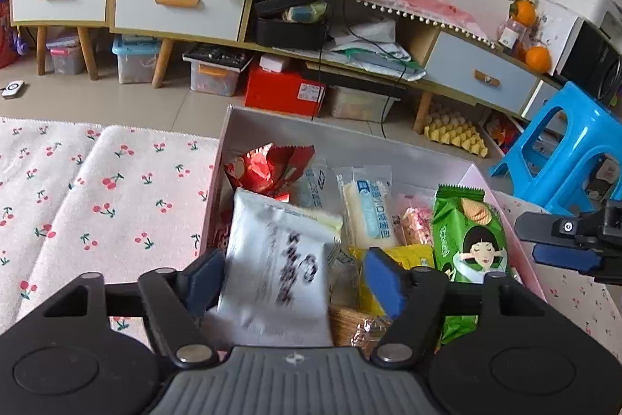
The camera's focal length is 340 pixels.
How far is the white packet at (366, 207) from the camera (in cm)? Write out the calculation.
Real size ≈ 3.6 cm
Edges: (345, 211), (392, 203)
Size in the image = √((392 − 345)² + (211 − 203)²) = 48 px
Distance from the camera = focal length × real size / size in the image = 340 × 3.6 / 48 = 25.5 cm
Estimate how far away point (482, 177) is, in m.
0.30
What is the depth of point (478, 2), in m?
1.01
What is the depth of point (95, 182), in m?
0.23
